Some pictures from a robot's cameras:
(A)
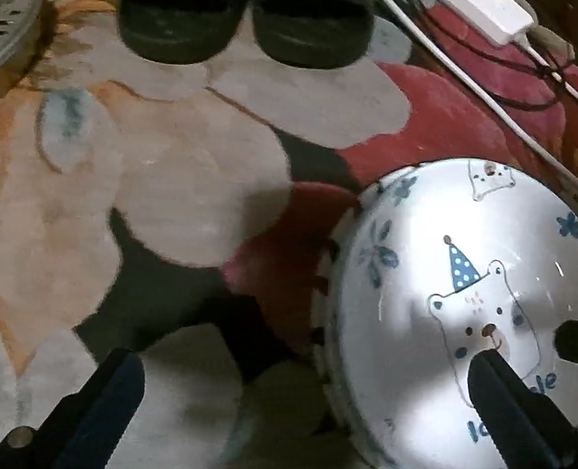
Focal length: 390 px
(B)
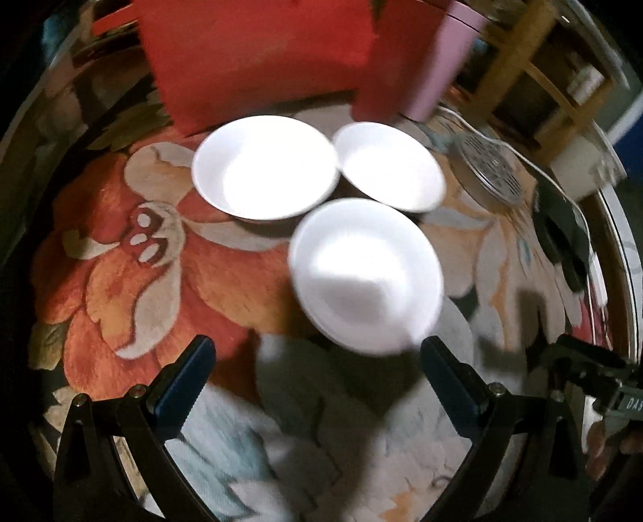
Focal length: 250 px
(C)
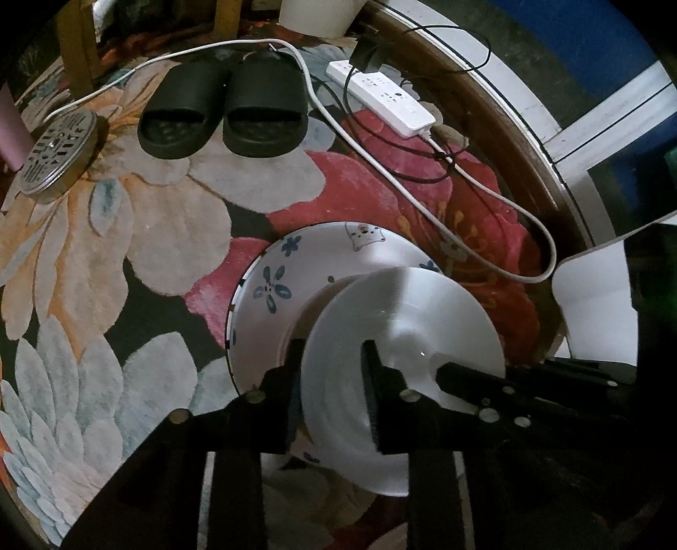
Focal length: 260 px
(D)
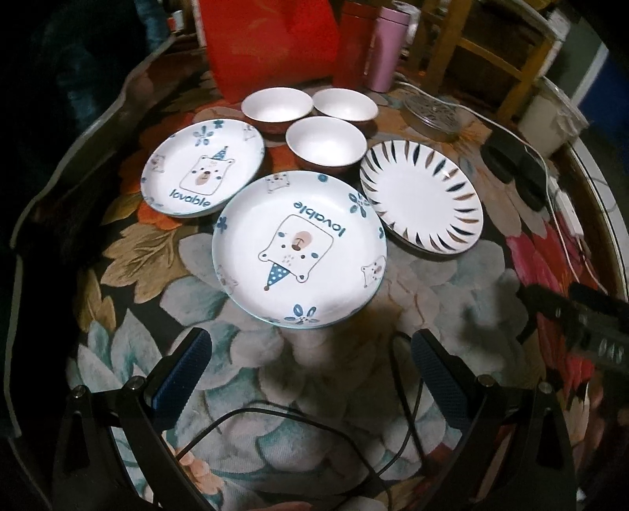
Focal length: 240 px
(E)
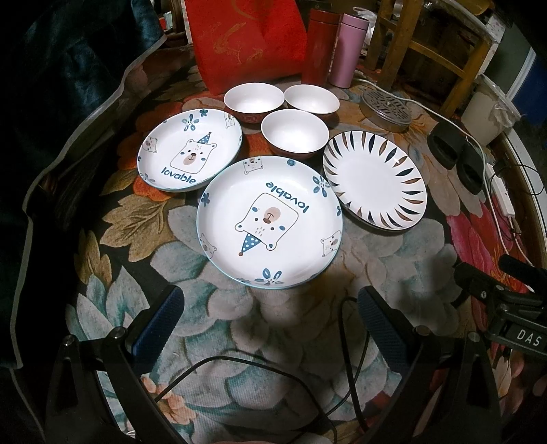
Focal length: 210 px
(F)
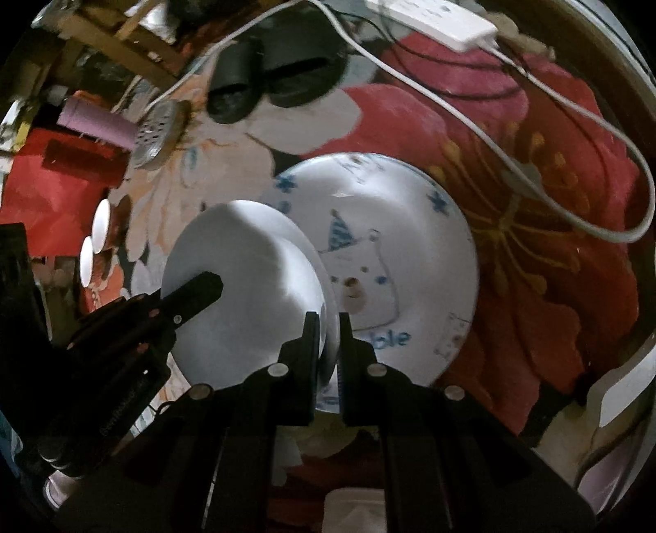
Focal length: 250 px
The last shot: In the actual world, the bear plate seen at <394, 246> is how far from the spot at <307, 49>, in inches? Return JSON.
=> {"answer_in": 9.8}
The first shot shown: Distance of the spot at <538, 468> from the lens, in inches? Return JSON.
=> {"answer_in": 2.4}
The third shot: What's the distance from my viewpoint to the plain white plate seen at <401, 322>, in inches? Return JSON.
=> {"answer_in": 5.9}
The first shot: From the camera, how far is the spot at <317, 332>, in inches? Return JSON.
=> {"answer_in": 6.8}
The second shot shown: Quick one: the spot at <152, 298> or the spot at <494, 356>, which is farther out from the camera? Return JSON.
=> {"answer": "spot at <494, 356>"}
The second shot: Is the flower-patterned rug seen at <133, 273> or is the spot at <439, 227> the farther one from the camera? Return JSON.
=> {"answer": "spot at <439, 227>"}
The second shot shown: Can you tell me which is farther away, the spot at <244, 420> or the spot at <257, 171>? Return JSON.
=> {"answer": "spot at <257, 171>"}
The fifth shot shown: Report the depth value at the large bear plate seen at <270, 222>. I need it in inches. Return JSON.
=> {"answer_in": 11.2}
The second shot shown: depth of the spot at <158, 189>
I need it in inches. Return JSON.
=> {"answer_in": 7.9}
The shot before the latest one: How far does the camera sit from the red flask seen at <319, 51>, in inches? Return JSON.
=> {"answer_in": 13.1}
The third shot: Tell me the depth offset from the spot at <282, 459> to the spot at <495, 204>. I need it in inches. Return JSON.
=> {"answer_in": 7.2}
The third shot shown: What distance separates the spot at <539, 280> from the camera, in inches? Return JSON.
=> {"answer_in": 8.9}
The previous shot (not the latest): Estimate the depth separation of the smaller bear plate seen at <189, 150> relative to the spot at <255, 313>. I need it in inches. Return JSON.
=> {"answer_in": 3.4}
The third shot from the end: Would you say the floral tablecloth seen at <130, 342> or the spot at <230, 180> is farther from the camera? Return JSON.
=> {"answer": "spot at <230, 180>"}
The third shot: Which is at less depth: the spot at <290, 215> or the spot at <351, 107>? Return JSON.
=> {"answer": "spot at <290, 215>"}
